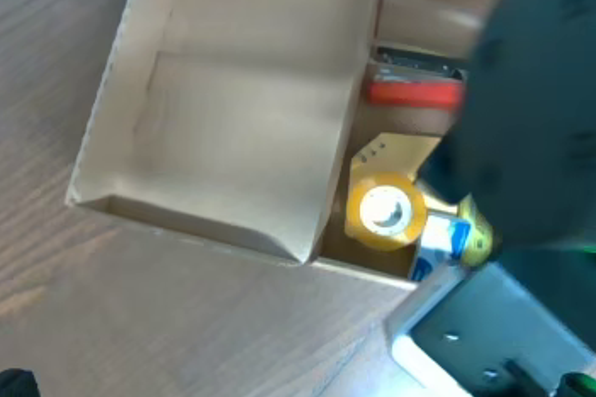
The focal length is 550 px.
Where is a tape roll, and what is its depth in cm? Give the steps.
Location: (384, 204)
Edges: (347, 212), (427, 212)
Apparent span = 427 − 347 = 80 px
Real span ≈ 5.6 cm
Depth = focal length × real span ÷ apparent span = 550 × 5.6 ÷ 80 = 38.5 cm
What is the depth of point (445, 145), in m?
0.215
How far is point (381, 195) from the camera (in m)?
0.396
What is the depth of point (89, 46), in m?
0.455
